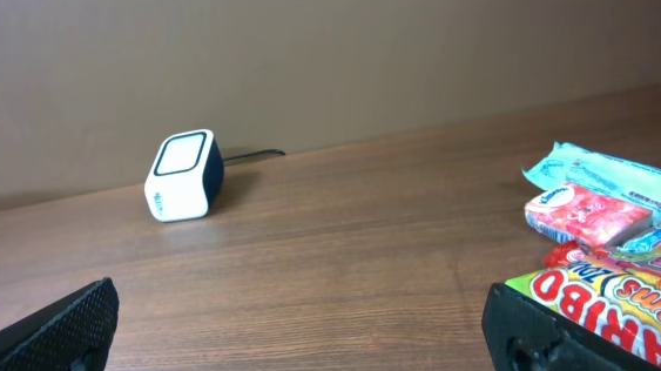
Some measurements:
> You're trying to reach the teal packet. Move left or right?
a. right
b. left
a
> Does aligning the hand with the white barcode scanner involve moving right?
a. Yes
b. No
b
